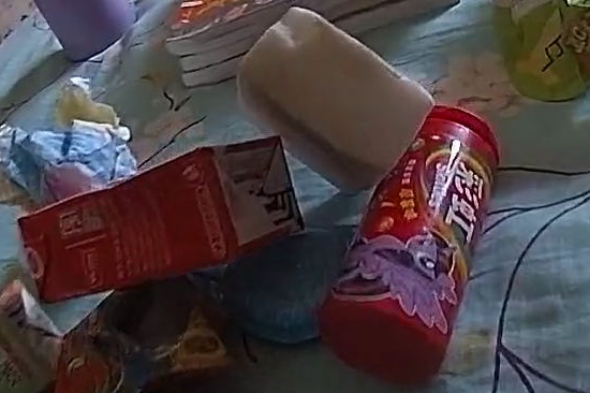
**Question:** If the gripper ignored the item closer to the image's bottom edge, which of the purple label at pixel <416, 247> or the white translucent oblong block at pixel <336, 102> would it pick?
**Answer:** the white translucent oblong block

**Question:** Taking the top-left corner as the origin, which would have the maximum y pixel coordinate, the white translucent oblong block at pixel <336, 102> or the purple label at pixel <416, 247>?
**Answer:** the purple label

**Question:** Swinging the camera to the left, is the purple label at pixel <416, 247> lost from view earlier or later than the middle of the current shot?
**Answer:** earlier

